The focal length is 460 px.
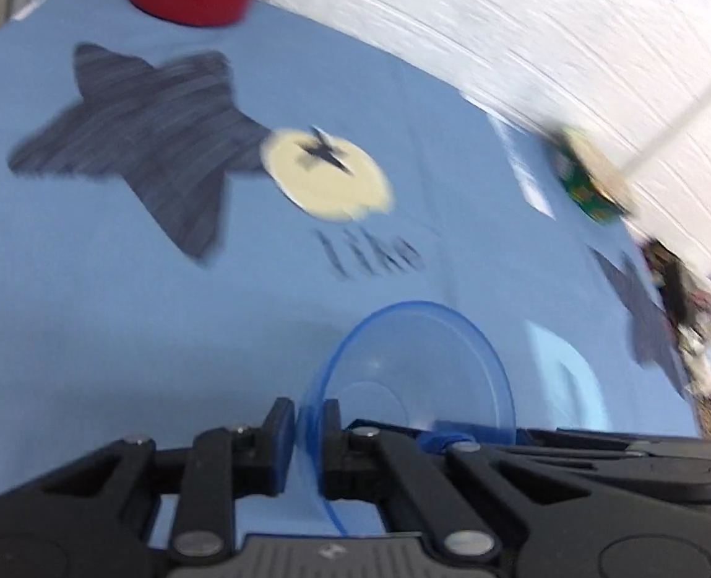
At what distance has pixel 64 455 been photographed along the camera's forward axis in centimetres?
16.7

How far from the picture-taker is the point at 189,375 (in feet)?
0.719

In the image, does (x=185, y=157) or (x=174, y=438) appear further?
(x=185, y=157)

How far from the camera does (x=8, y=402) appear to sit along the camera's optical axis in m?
0.163

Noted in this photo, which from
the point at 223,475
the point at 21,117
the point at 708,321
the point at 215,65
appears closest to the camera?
the point at 223,475

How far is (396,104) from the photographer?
1.566 feet

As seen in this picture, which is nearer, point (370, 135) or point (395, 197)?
point (395, 197)

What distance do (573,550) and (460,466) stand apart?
1.51 inches

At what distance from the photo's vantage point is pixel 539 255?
459 millimetres

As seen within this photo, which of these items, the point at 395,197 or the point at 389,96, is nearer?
the point at 395,197

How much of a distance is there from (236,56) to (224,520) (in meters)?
0.421

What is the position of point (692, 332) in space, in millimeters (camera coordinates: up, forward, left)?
(-90, 800, -727)

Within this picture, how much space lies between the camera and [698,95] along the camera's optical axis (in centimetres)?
57.4

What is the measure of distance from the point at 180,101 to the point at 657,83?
2.275ft

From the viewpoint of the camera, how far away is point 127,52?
1.046 ft

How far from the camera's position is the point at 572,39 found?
528 millimetres

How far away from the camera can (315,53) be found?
458 mm

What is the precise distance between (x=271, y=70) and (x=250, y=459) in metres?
0.389

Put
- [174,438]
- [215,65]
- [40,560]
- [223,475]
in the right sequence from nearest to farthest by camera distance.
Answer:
[40,560] → [223,475] → [174,438] → [215,65]

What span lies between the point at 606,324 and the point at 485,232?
0.189 metres

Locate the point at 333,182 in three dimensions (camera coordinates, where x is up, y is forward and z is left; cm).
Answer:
(8.2, 35.1, 1.7)

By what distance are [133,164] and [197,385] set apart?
0.151 metres

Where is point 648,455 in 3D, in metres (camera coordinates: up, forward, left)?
(-0.067, 0.154, -0.122)
